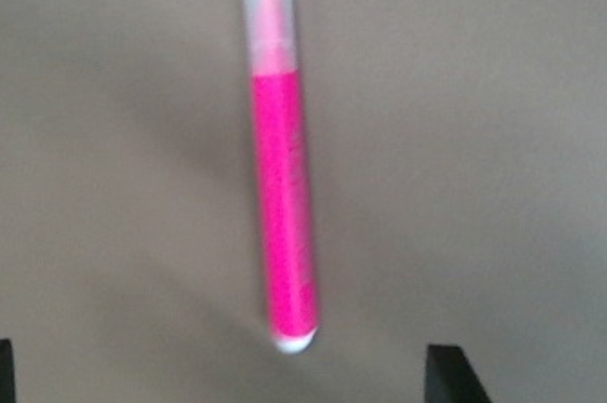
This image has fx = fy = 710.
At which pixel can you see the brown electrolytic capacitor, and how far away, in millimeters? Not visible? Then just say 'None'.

None

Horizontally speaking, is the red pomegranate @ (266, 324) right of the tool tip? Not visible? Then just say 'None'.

None

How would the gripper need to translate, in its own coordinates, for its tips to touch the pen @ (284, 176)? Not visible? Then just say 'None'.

15 millimeters to the right, 28 millimeters up, 72 millimeters forward

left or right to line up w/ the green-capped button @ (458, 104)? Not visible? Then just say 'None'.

None

